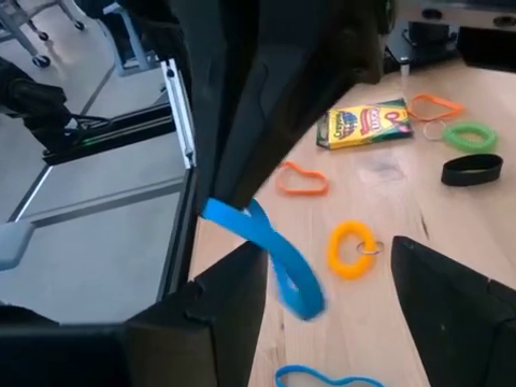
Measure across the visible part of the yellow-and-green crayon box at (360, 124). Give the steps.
Real size ≈ 11.1 cm
Edges: (318, 131), (408, 117)
Size in pixels = √((408 − 318)² + (131 − 117)²) = 91 px
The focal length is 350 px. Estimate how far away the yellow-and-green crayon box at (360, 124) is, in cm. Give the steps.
Distance = focal length × real size / size in pixels = 350 × 11.1 / 91 = 42.7 cm
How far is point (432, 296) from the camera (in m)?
0.082
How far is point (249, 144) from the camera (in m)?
0.107
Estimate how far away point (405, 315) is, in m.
0.097
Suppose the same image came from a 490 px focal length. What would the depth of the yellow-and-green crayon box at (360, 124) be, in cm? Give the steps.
Distance = focal length × real size / size in pixels = 490 × 11.1 / 91 = 59.8 cm
